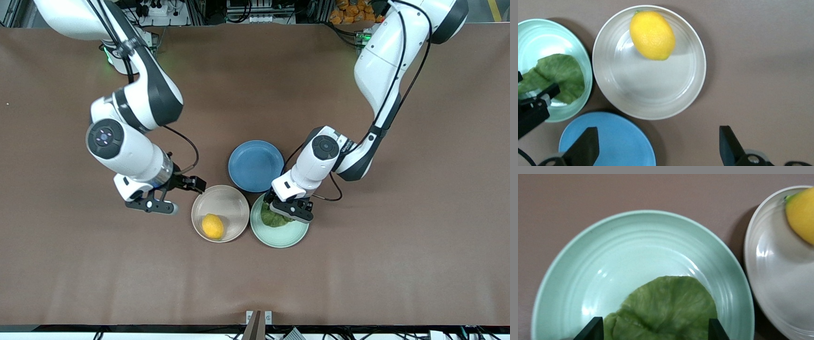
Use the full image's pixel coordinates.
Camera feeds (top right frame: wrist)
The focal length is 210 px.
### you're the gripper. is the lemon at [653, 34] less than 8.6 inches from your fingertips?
yes

